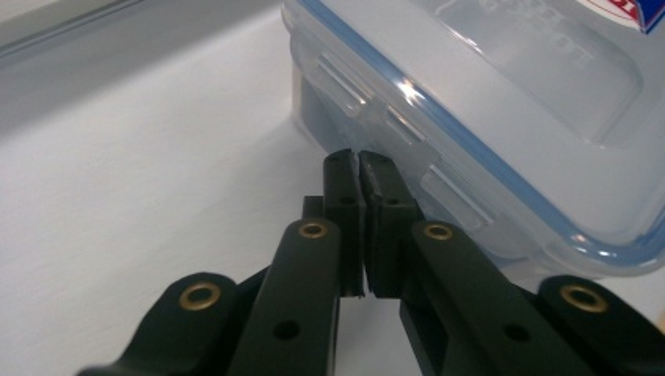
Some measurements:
Check: pixel 496,108 nearer than 34 centimeters to camera? (Y/N) Y.
Judging by depth only, is pixel 524,149 nearer to the viewer than pixel 334,165? (Y/N) N.
Say which is more distant from the camera: pixel 178,235 or pixel 251,130. Pixel 251,130.
What's the camera depth reading for pixel 24,343? 10.8 centimeters.
Please report the distance between the lens and pixel 250,33. 17.5 centimeters.
What is the Euclidean distance between pixel 178,235 and pixel 24,343? 5.5 centimeters.
